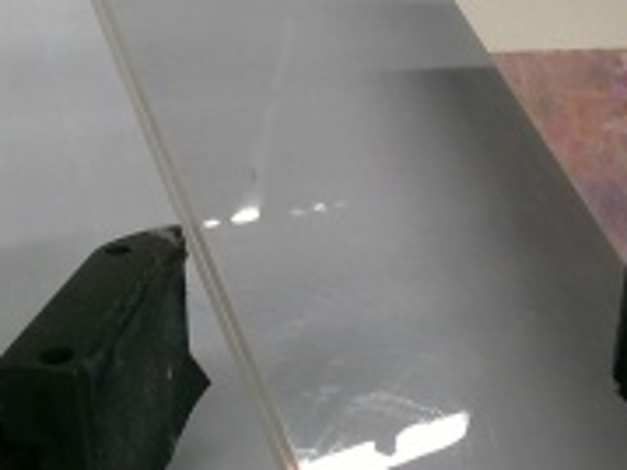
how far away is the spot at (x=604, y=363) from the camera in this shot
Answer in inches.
6.5 inches
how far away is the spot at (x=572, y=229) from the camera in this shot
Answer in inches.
7.0 inches
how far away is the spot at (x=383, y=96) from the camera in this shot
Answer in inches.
6.7 inches
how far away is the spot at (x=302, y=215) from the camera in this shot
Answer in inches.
5.8 inches
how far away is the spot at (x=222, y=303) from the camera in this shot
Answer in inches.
5.2 inches
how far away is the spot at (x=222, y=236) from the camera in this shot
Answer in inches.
5.4 inches
